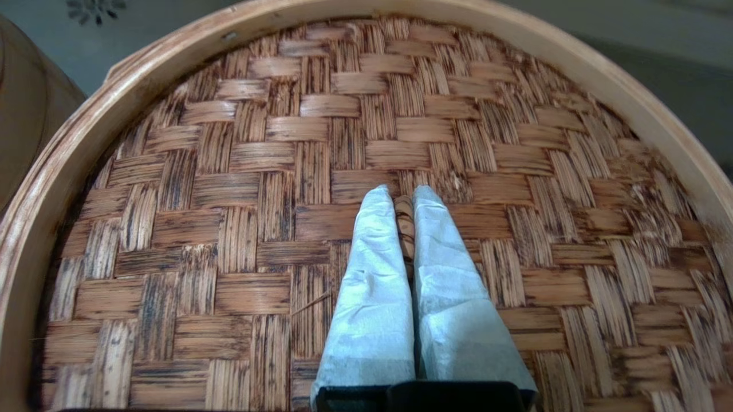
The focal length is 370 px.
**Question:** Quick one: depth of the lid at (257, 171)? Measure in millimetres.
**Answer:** The image puts the lid at (257, 171) at a depth of 144 millimeters.

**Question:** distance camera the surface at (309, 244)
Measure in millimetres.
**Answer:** The surface at (309, 244) sits 132 millimeters from the camera.

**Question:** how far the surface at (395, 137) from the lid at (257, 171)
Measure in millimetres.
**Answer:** The surface at (395, 137) and the lid at (257, 171) sit about 57 millimeters from each other.

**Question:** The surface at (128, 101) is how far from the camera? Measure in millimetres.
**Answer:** The image puts the surface at (128, 101) at a depth of 153 millimeters.

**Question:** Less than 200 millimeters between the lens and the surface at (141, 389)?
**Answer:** Yes.

